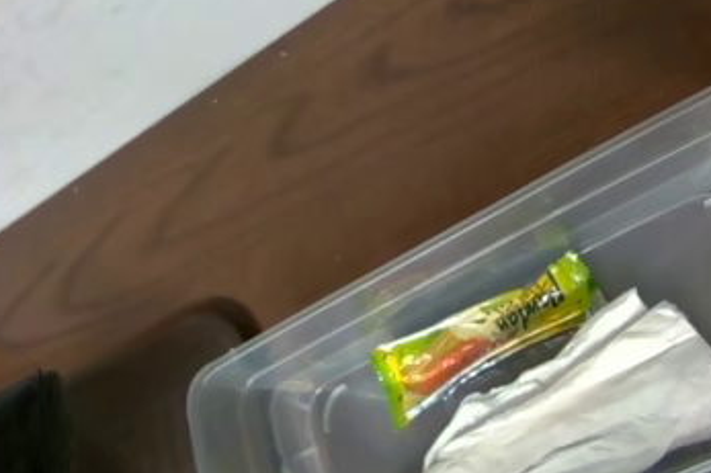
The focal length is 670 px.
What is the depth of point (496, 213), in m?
0.307
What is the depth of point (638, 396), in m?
0.319
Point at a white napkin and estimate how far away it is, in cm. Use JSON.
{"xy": [562, 426], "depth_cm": 32.9}
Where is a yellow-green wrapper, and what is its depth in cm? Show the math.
Position in the image: (484, 338)
Edges: (386, 389), (589, 271)
Size in the image = sqrt((589 - 386)**2 + (389 - 271)**2) = 235 px
Actual size ~ 13.0 cm
Depth = focal length * actual size / size in the image = 670 * 13.0 / 235 = 37.1 cm
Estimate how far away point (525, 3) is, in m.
0.446
